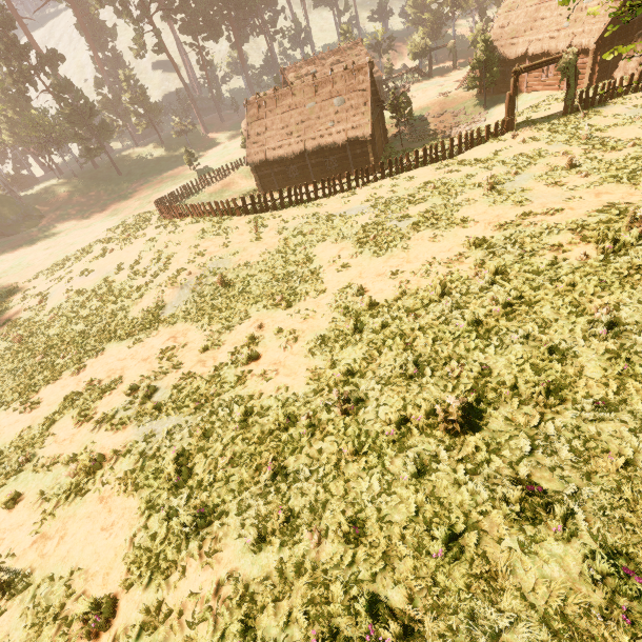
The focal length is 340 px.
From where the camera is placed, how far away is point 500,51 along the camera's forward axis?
3306 cm

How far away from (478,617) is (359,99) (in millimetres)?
33494

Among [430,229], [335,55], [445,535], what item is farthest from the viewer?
[335,55]

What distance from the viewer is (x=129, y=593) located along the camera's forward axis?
21.8 feet

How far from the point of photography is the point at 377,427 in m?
7.75

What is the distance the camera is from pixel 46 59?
47189 mm

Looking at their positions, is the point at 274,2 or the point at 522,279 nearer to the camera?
the point at 522,279

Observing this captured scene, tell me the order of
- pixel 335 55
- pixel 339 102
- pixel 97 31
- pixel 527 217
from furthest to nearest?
pixel 97 31 > pixel 335 55 > pixel 339 102 > pixel 527 217

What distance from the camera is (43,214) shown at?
49.9 metres

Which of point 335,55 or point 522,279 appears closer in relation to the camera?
point 522,279

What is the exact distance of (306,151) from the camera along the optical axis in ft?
101

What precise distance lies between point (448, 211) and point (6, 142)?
79988 millimetres

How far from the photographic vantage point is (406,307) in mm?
11748

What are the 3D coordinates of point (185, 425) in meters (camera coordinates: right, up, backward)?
(-4.19, -3.24, -10.38)

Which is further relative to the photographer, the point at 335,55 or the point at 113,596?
the point at 335,55

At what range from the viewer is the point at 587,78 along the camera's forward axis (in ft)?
91.6

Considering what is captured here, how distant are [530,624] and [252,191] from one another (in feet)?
126

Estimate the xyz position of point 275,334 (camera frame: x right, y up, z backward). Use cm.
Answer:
(-185, -53, -1347)

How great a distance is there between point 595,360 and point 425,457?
4.15m

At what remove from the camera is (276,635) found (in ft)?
16.6

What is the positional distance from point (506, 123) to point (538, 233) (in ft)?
50.8

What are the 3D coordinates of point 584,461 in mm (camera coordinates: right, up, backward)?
(4217, -2252, -5452)

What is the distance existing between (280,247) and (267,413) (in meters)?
12.1
